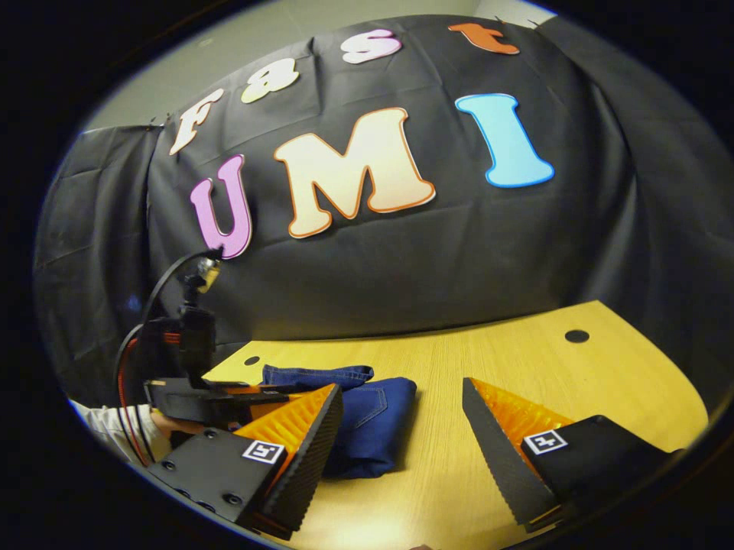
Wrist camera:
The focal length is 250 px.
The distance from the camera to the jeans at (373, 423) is 28 cm.
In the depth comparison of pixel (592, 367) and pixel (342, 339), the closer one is pixel (592, 367).
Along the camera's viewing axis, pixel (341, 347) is 64 cm out.
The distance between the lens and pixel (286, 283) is 66 cm.
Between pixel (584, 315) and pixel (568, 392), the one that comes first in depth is pixel (568, 392).
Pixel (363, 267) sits 58 cm from the camera.
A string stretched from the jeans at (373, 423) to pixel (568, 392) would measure 30 cm.
